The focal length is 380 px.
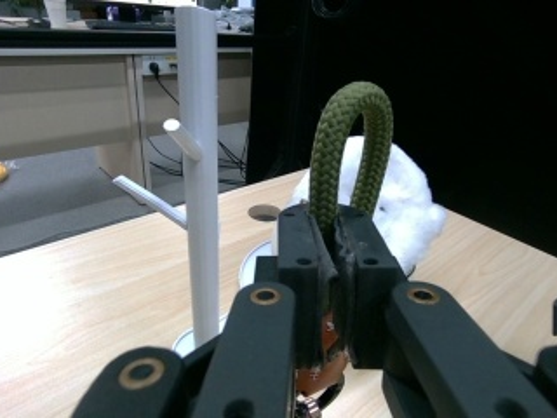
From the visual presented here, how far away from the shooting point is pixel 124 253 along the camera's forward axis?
437 millimetres

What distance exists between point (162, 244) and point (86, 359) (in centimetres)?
16.9

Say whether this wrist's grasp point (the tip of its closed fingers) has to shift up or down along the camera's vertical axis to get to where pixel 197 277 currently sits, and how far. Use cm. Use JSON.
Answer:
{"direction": "down", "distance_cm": 3.9}

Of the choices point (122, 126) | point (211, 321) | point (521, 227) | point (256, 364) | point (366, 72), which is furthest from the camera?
point (122, 126)

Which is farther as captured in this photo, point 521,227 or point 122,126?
point 122,126

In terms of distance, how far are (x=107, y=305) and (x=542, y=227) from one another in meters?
1.033

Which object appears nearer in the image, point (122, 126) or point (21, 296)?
point (21, 296)

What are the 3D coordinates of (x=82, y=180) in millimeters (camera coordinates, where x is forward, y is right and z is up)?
(2007, -1025, 151)

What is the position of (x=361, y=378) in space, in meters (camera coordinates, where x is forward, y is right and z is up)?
(0.313, 0.069, -0.142)

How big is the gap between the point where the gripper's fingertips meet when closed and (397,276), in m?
0.036

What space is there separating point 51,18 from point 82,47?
0.412 metres

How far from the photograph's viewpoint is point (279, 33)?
1393mm

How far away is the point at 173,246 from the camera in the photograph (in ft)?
1.492

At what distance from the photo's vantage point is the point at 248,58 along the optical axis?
183.8 centimetres

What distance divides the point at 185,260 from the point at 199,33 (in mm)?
295

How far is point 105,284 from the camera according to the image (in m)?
0.389

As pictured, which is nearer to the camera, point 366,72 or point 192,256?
point 192,256

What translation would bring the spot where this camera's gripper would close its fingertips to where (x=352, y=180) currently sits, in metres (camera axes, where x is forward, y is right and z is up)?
(0.209, 0.050, 0.032)

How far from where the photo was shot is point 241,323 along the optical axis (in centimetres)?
6.4

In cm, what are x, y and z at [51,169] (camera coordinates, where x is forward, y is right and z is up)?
(206.8, -122.4, 21.1)

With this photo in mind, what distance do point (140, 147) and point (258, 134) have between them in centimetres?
54.3

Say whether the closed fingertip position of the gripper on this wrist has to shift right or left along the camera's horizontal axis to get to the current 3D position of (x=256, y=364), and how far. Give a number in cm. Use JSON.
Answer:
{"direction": "left", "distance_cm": 1.6}

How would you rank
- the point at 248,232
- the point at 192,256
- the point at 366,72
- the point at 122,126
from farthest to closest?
the point at 122,126, the point at 366,72, the point at 248,232, the point at 192,256

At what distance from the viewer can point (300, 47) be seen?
55.13 inches

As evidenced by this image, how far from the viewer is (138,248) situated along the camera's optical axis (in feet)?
1.468

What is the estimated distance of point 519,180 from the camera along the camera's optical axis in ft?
3.163

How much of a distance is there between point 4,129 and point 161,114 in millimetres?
575
